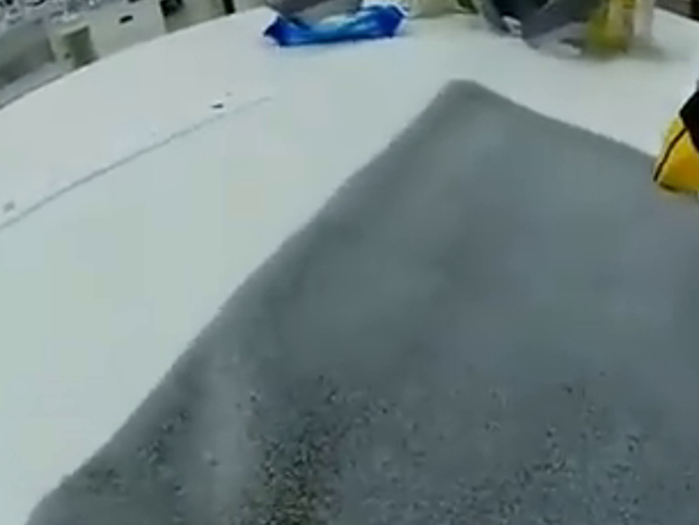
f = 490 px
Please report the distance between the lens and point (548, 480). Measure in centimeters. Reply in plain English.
The camera sees point (548, 480) at a depth of 11.7 cm.
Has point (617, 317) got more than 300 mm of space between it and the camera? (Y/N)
N
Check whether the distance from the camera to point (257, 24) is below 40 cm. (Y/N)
N
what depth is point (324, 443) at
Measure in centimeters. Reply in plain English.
Point (324, 443) sits 12.9 cm from the camera.
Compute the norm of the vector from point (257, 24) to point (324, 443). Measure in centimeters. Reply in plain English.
Measured in 3D, the distance from point (257, 24) to point (324, 443) is 83.7 cm.
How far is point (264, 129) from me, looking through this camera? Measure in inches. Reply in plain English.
In camera coordinates, point (264, 129) has a depth of 14.0 in.
